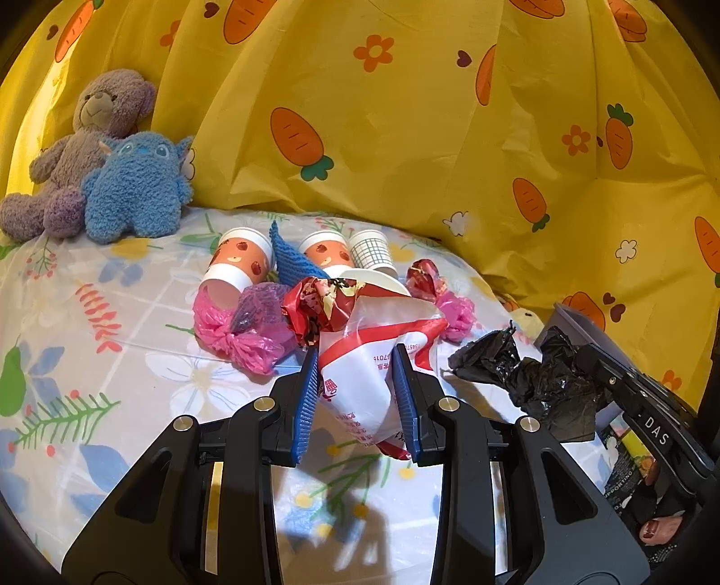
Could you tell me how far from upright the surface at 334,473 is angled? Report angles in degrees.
90 deg
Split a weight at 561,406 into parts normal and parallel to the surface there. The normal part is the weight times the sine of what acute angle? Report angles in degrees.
5 deg
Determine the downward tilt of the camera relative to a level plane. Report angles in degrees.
33 deg
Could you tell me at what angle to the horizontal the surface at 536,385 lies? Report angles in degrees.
88 deg
